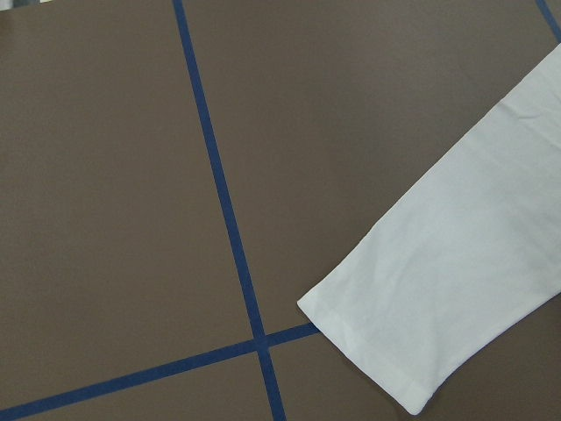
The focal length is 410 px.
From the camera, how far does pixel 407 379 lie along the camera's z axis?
0.34m

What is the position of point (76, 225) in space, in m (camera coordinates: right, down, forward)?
(-0.181, 0.011, 0.361)

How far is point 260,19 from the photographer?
0.43 meters

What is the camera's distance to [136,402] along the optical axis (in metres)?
0.32

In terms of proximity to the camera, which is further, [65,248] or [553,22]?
[553,22]

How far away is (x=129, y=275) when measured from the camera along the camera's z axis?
351 mm

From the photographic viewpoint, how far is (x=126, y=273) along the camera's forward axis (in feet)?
1.15

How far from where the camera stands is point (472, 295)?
357mm

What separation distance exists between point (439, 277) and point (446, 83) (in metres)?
0.20

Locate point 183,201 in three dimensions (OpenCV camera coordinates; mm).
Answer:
(-88, -11, 371)

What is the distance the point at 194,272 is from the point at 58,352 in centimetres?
12.5

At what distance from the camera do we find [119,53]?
16.20 inches

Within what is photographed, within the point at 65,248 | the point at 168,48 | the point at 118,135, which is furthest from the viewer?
the point at 168,48

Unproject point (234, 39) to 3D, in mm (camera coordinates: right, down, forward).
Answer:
(-48, -179, 422)

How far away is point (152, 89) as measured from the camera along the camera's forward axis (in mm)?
402

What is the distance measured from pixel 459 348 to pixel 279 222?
0.19 meters

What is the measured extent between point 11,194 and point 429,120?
399mm

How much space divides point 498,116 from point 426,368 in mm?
257

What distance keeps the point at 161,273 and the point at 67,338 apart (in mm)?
91

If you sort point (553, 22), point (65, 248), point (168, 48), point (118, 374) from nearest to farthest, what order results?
point (118, 374), point (65, 248), point (168, 48), point (553, 22)

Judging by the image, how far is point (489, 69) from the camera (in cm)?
42.5

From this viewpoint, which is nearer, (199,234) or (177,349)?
(177,349)

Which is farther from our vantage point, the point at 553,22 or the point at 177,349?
the point at 553,22
